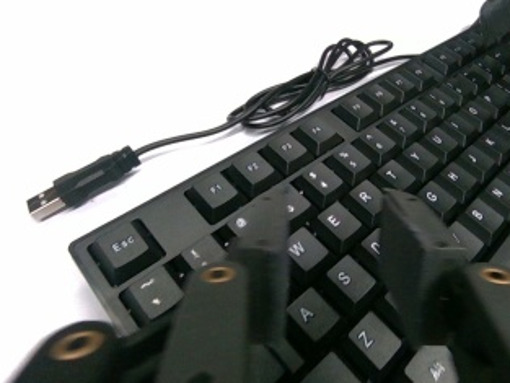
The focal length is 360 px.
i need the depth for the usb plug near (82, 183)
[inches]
5.8 inches
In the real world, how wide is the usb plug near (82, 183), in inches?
0.5 inches
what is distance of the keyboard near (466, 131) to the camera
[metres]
0.184 metres
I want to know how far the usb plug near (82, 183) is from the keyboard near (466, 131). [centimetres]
18.4 centimetres
